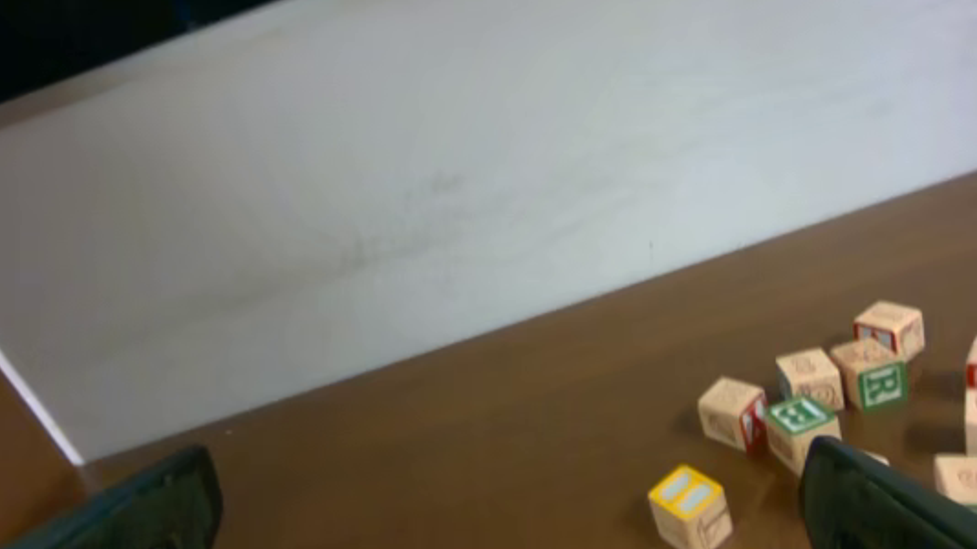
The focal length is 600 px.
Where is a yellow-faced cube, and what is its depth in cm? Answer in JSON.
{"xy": [688, 505], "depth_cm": 31.2}
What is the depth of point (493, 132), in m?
0.599
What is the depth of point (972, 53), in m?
0.601
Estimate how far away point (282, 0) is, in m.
0.552
